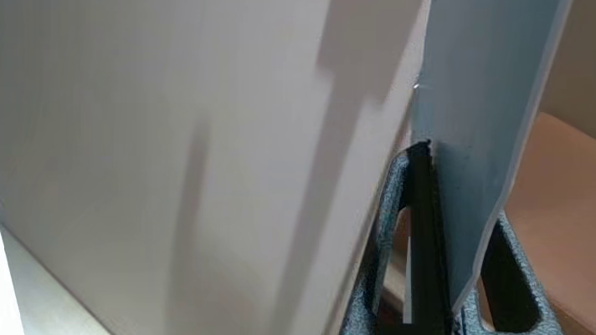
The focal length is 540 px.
In this photo, of the point at column 264, row 120 and the point at column 43, row 286, the more distant one is the point at column 43, row 286.
Of the point at column 15, row 12 and the point at column 49, row 210, the one nearer the lens is the point at column 15, row 12.
Of the point at column 28, row 149 and the point at column 84, row 58, nearest the camera position is the point at column 84, row 58.
The straight-line distance between the point at column 15, row 12 and the point at column 49, row 210 is 0.33 meters.
The point at column 82, row 219 has a depth from the camera of 0.90 meters.
